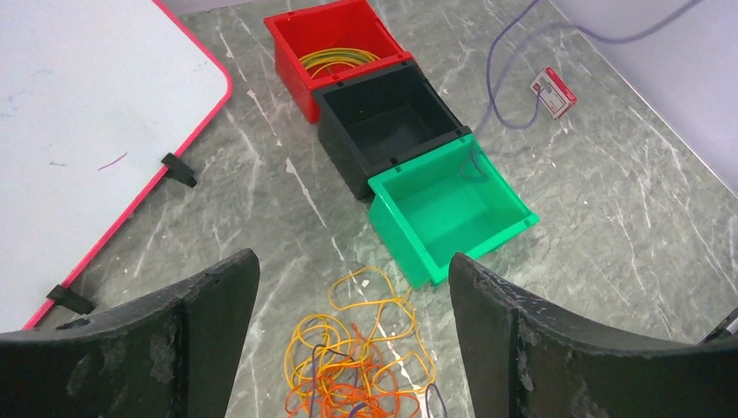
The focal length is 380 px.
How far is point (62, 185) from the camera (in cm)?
32.4
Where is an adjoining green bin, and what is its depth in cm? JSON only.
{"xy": [446, 209], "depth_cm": 46.5}
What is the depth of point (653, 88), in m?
0.665
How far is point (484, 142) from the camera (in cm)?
52.5
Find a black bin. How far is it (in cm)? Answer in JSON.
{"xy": [388, 121], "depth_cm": 50.7}
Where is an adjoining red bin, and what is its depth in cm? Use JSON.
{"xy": [342, 23], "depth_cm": 50.0}
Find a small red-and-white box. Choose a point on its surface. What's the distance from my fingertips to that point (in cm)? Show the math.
Where the fingertips would meet: at (352, 255), depth ~ 14.9 cm
Small red-and-white box: at (557, 96), depth ~ 55.8 cm
Forward = object depth - fingertip depth = 55.8 - 14.9 = 40.9 cm
Right of the fingertips ~ 28.9 cm
Down from the fingertips ~ -18.9 cm
Distance = sqrt(forward**2 + right**2 + down**2) = sqrt(40.9**2 + 28.9**2 + (-18.9)**2) = 53.5 cm
